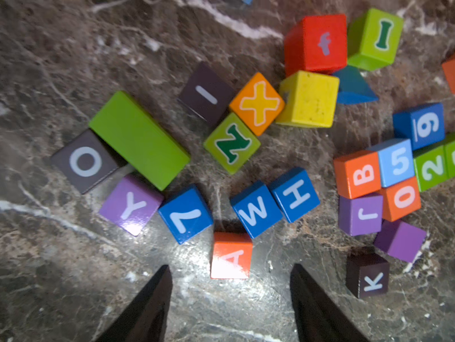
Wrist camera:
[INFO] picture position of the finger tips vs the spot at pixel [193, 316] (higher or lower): higher
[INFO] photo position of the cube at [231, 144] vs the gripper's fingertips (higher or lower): higher
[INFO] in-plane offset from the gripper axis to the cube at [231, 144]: right 1 mm, up 42 mm
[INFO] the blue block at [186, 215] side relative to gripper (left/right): left
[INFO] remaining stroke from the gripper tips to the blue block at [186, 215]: 44 mm
